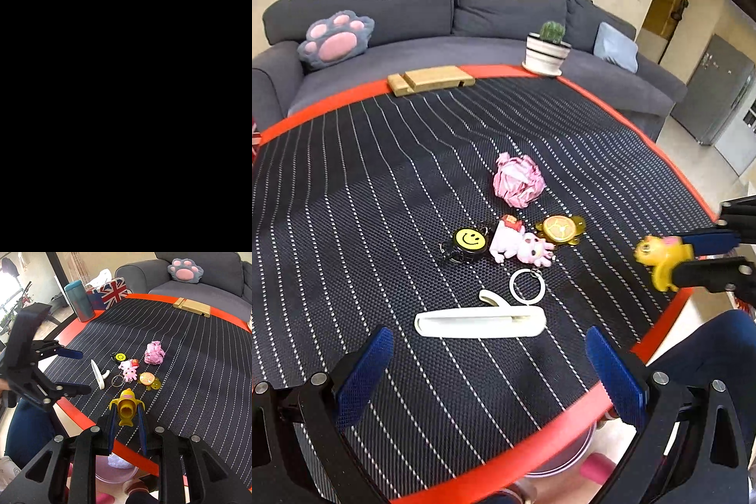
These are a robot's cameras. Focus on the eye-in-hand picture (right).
1. Is the orange turtle located at (x=560, y=228) nearer than 36 centimetres to the camera or not?
yes
2. Estimate how far from the lens the surface at (x=635, y=224) is. Use a full sentence.
The z-distance from the camera to the surface at (x=635, y=224) is 21.9 centimetres.
3. Give me the depth of the crumpled pink paper located at (x=517, y=184). Use a full sentence.
The z-distance from the camera to the crumpled pink paper located at (x=517, y=184) is 17.2 centimetres.
